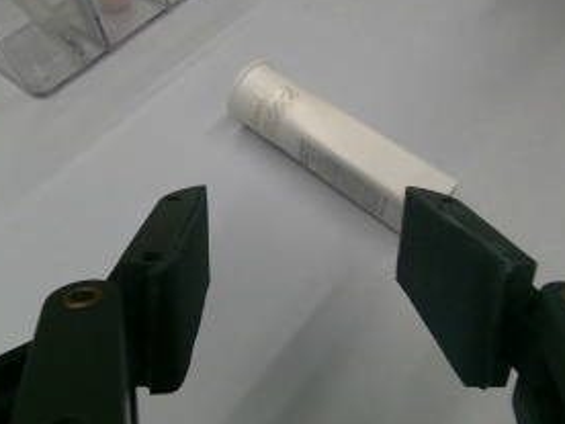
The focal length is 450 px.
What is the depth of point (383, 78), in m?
0.203
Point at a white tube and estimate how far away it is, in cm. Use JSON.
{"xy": [342, 156], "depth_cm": 15.6}
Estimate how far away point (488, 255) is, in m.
0.077
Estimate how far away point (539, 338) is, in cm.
6.7
